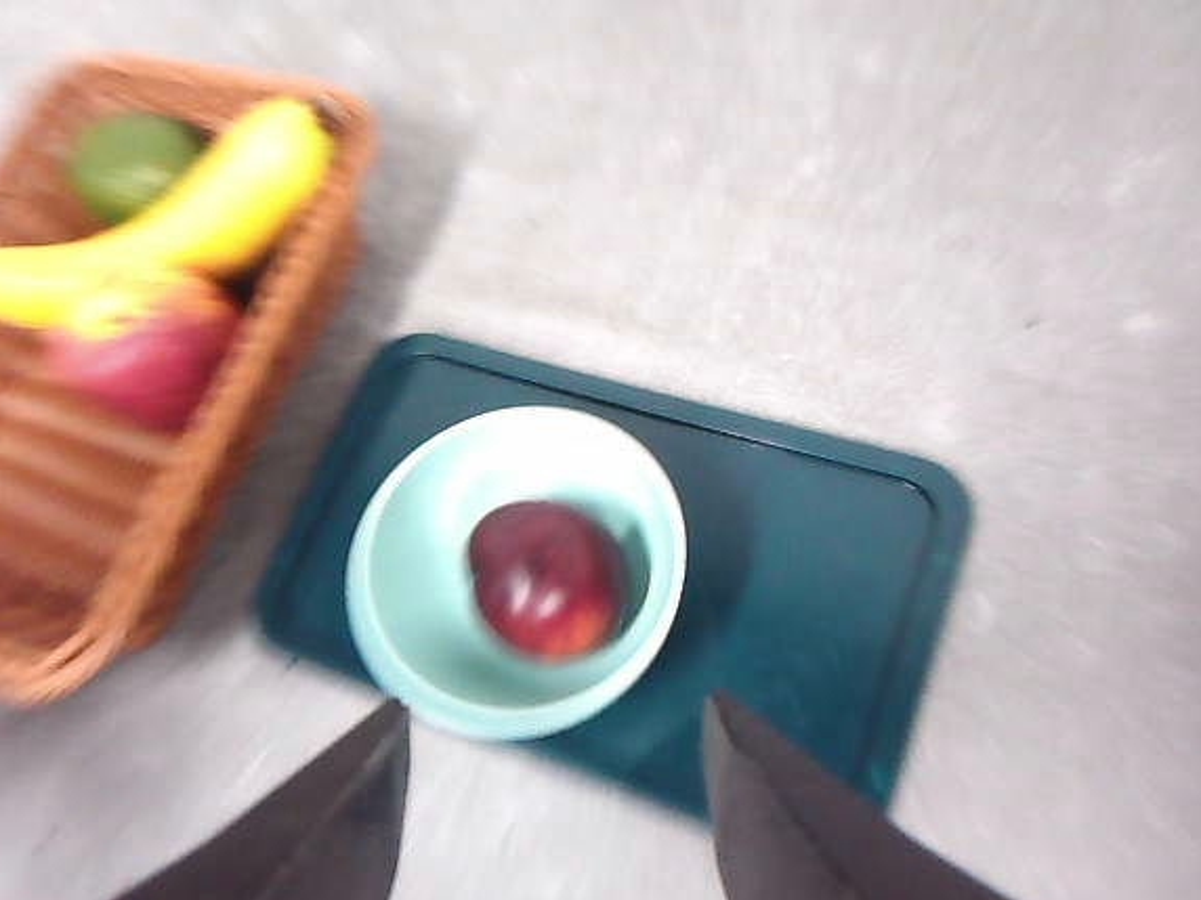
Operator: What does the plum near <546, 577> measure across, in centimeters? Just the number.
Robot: 5.5
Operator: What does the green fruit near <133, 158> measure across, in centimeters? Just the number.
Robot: 5.6
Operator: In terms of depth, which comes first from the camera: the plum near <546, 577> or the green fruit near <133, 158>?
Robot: plum
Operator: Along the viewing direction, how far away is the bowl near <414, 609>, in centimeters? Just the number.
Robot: 36.3
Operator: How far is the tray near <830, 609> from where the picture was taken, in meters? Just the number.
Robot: 0.360
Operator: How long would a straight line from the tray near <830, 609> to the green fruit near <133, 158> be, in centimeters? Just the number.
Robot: 37.0
